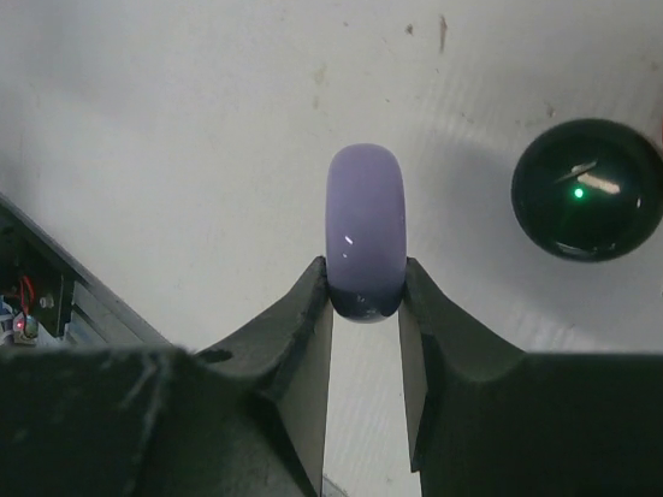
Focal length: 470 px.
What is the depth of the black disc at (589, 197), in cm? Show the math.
True span ≈ 4.7 cm
Endpoints: (589, 119), (589, 261)
Span in the image = 261 − 119 = 142 px
Depth = focal length × true span ÷ span in the image = 470 × 4.7 ÷ 142 = 15.6 cm
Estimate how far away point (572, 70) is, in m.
0.17
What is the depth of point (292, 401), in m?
0.07
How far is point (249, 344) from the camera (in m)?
0.08
